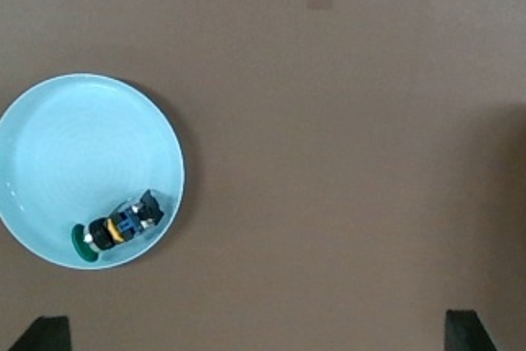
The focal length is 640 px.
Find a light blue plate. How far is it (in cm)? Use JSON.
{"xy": [80, 144], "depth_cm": 60.1}
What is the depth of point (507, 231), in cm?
60.1
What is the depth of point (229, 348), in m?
0.616
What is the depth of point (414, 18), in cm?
58.6
